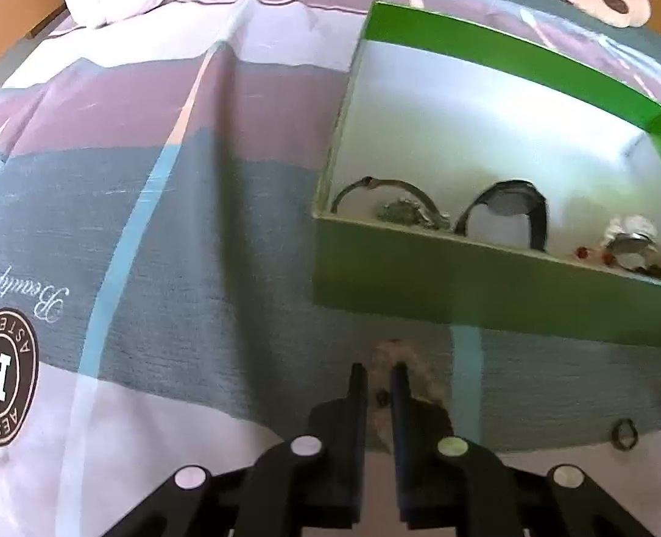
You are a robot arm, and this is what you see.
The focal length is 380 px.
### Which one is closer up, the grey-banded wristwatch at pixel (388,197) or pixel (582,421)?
pixel (582,421)

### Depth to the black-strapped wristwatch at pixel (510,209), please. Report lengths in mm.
approx. 209 millimeters

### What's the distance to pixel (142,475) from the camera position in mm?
approx. 134 millimeters

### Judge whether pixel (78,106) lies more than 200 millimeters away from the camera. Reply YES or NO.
YES

